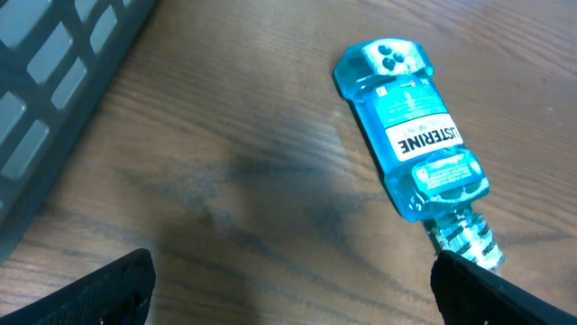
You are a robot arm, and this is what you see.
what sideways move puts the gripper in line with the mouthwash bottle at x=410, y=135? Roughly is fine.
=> Just about 82 millimetres right.
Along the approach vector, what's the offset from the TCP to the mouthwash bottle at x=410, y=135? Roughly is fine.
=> Approximately 115 millimetres.
